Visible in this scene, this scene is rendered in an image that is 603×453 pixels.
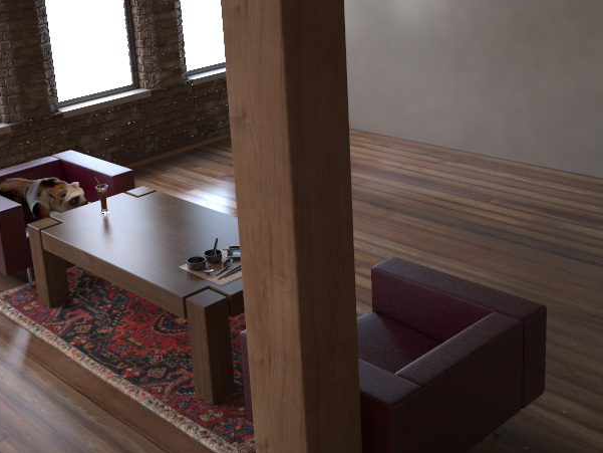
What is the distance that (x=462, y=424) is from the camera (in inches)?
149

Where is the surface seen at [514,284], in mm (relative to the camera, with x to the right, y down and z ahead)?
(1298, 349, 5647)

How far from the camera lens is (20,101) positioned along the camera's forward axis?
730 centimetres

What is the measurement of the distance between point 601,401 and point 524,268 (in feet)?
4.94

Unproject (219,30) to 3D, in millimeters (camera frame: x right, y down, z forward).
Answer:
(-832, -1988, 8883)

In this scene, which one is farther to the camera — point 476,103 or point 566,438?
point 476,103

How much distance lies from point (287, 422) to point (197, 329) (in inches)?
47.2

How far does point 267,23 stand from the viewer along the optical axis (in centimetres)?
275

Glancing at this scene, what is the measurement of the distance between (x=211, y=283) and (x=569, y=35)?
4.09 metres

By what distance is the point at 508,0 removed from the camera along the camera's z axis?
24.4 feet

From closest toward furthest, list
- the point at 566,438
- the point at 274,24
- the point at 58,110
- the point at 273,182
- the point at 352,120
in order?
the point at 274,24 < the point at 273,182 < the point at 566,438 < the point at 58,110 < the point at 352,120

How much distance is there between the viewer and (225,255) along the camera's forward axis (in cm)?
486

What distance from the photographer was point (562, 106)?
291 inches

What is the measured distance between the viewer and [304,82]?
9.31ft

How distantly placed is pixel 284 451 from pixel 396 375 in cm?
55

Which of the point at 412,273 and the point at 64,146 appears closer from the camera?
the point at 412,273

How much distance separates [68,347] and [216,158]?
11.9ft

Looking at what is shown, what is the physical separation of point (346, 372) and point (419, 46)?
213 inches

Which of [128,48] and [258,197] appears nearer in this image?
[258,197]

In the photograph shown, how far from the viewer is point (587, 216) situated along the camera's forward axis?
21.7ft

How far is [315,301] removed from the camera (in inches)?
123

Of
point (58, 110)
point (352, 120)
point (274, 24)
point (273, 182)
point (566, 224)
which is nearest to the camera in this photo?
point (274, 24)

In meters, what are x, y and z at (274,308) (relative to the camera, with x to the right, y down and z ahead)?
(-0.10, 0.29, 3.17)
